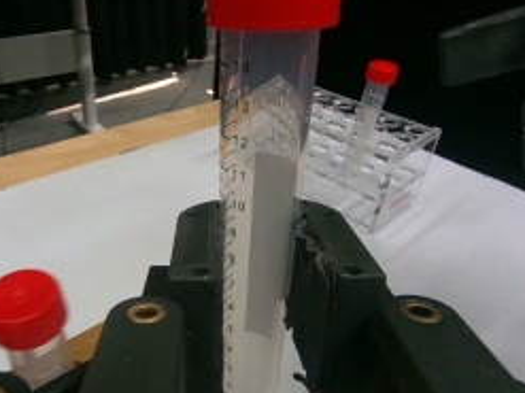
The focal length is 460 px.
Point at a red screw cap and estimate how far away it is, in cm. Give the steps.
Location: (26, 313)
Endpoints: (12, 272), (37, 345)
Apparent size = √((37 − 12)² + (345 − 272)²) = 77 px
Physical size ≈ 2.1 cm
Depth = focal length × physical size / apparent size = 460 × 2.1 / 77 = 12.5 cm
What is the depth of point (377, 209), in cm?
37.3
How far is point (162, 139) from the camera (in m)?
0.545
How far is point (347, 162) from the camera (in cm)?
38.5
